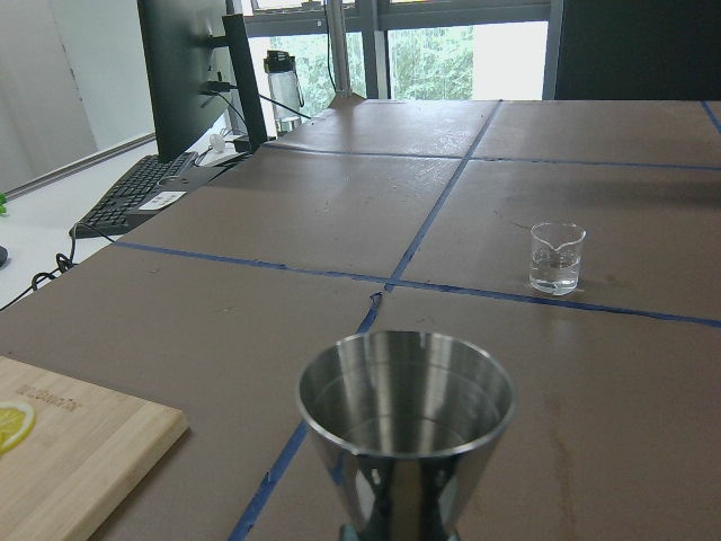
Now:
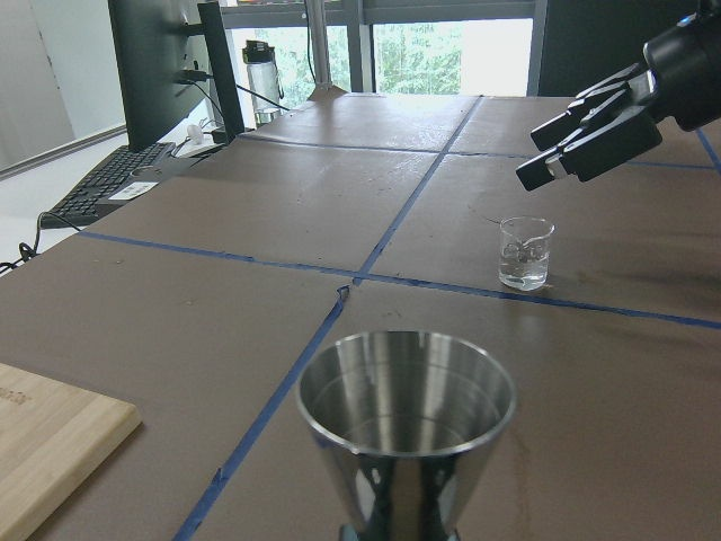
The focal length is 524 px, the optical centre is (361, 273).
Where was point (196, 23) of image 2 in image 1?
[220, 35]
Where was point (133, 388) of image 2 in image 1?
[177, 394]
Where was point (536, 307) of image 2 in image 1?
[569, 311]
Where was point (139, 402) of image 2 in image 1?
[185, 408]
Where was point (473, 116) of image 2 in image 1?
[494, 121]
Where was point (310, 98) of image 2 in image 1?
[330, 106]
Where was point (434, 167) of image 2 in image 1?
[458, 173]
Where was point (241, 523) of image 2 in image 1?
[292, 525]
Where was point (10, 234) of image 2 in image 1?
[44, 245]
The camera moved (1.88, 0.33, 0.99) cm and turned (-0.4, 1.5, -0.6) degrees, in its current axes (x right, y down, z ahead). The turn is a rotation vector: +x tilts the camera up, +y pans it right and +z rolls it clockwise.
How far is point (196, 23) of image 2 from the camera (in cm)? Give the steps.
Match in image 1: (220, 35)
Lens distortion: small
Without the rotation = (220, 35) rotated by (0.4, -1.5, 0.6) degrees = (207, 27)
Parallax in x = 207 - 196 = 11 px
Pixels from centre = 207 - 361 = -154 px
Depth = (focal length * move right - pixels from centre * move ahead) / parallax = (524 * 1.88 - (-154) * 0.99) / 11 = (985.12 - (-152.46)) / 11 = 1137.58 / 11 = 103.4 cm
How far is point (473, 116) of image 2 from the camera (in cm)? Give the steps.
Match in image 1: (494, 121)
Lens distortion: small
Without the rotation = (494, 121) rotated by (0.4, -1.5, 0.6) degrees = (481, 119)
Parallax in x = 481 - 473 = 8 px, too small to triangulate
Depth ≈ 104.3 cm
